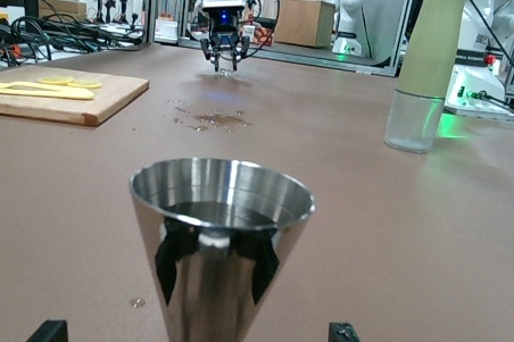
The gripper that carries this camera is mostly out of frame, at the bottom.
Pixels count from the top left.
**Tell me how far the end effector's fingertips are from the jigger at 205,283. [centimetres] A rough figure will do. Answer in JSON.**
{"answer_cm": 7}

